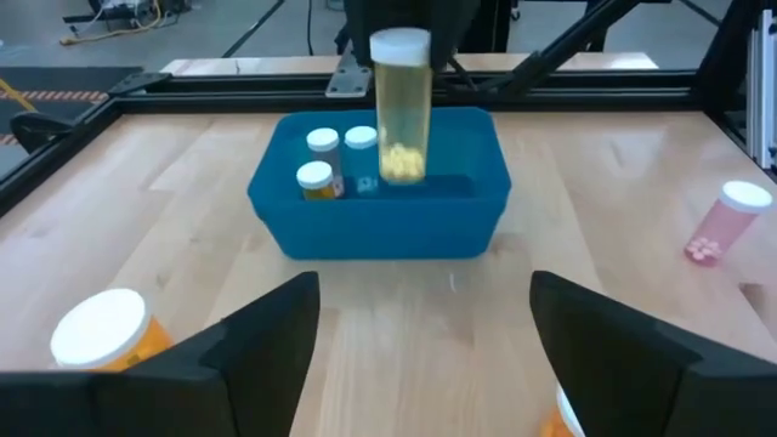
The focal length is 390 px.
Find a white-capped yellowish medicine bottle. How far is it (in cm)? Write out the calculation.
Pixel: (403, 109)
Opposite edges: (400, 28), (405, 182)
Apparent size = √((405 - 400)² + (182 - 28)²) = 154 px
Physical size ≈ 6.5 cm
Distance from the camera = focal length × physical size / apparent size = 390 × 6.5 / 154 = 16.5 cm
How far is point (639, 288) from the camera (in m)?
0.279
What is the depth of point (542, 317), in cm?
10.0
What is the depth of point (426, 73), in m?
0.154
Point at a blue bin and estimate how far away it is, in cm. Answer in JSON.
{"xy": [379, 221], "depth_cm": 27.8}
